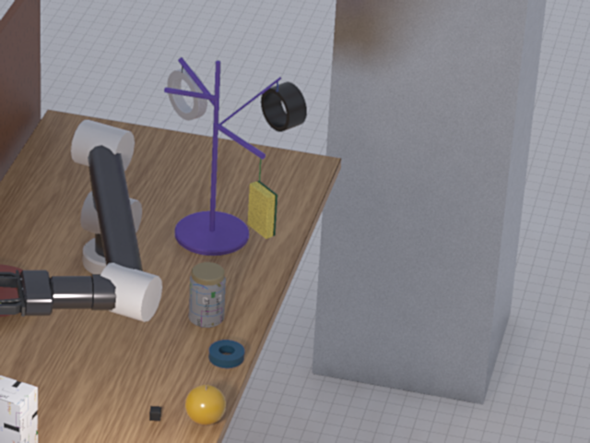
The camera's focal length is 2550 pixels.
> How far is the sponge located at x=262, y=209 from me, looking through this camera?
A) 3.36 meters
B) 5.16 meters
B) 5.16 meters
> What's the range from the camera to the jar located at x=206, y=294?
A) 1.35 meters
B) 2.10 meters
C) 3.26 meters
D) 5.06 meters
D) 5.06 meters
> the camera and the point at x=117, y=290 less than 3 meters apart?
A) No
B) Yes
A) No
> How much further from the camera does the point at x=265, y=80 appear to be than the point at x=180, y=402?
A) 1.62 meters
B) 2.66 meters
B) 2.66 meters
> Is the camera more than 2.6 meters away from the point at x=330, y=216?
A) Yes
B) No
A) Yes
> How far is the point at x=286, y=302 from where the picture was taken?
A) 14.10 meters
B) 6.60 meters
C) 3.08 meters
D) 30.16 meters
B) 6.60 meters
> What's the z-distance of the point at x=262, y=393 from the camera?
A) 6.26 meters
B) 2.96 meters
A) 6.26 meters
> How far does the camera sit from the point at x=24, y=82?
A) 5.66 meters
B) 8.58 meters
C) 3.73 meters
A) 5.66 meters
